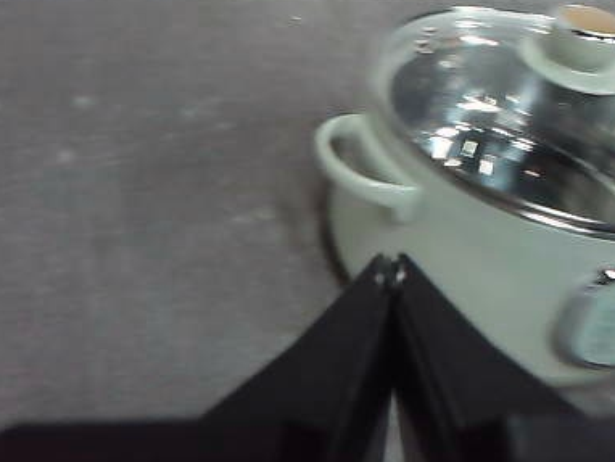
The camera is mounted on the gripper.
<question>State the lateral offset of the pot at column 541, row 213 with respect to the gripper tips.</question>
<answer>2.9 in right</answer>
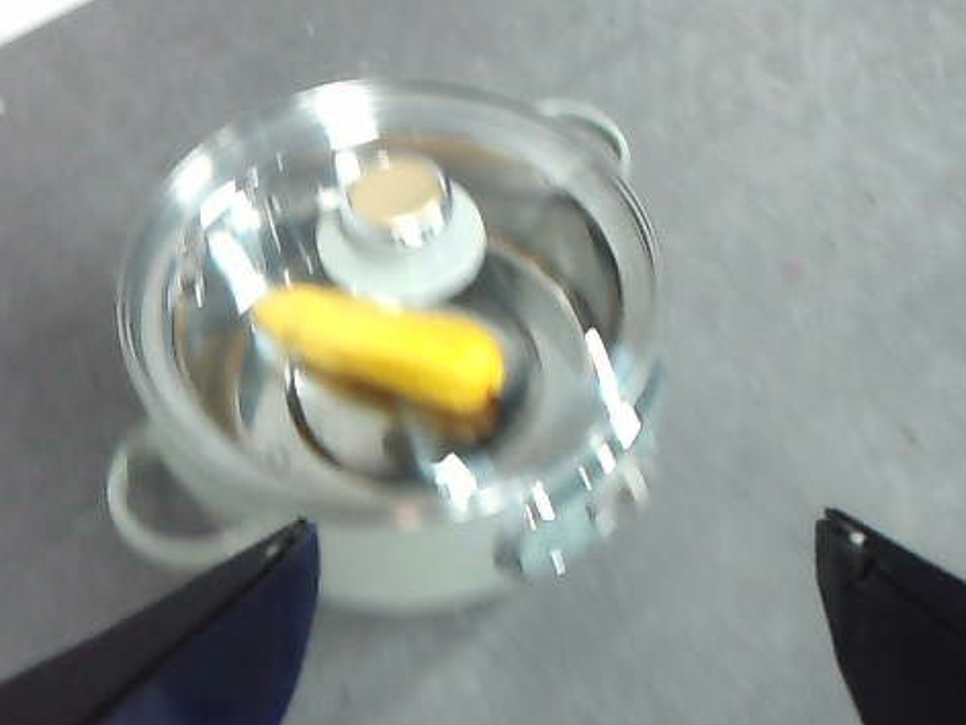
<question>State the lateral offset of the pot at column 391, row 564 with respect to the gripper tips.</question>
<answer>3.0 in left</answer>
